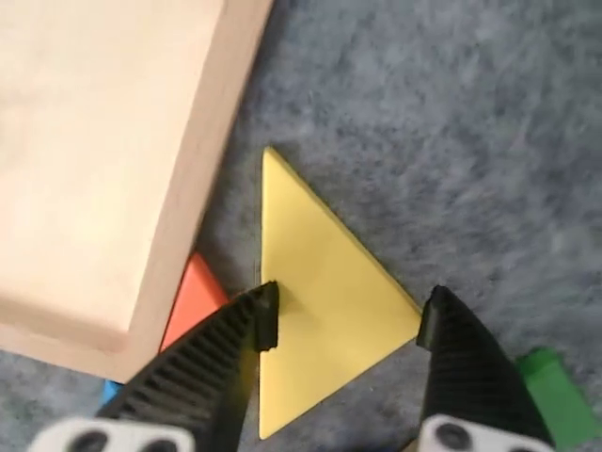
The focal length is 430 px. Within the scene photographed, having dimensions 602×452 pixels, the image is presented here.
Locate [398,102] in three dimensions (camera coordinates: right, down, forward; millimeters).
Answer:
(25, -29, 106)

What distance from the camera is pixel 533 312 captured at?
128mm

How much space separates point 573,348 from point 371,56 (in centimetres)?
10.8

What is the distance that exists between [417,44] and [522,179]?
0.148 ft

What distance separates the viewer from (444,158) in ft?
0.364

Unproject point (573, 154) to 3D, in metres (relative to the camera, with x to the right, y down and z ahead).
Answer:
(0.071, -0.017, 0.110)

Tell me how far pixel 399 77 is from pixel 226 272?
0.231 feet

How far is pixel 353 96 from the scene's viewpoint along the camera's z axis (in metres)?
0.105

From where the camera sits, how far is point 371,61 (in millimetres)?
102

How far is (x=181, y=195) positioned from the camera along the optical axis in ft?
0.364

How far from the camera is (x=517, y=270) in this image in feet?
0.402

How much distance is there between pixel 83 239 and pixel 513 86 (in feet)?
0.390

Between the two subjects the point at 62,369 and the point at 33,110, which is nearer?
the point at 33,110

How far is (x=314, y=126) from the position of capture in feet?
0.355

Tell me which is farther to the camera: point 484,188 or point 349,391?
point 349,391

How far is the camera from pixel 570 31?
0.099 m

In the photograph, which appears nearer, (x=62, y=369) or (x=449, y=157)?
(x=449, y=157)

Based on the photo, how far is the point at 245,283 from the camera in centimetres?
12.6

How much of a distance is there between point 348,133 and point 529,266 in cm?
6.5

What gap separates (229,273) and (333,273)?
0.100ft

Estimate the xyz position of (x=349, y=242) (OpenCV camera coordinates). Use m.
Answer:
(0.015, 0.006, 0.120)
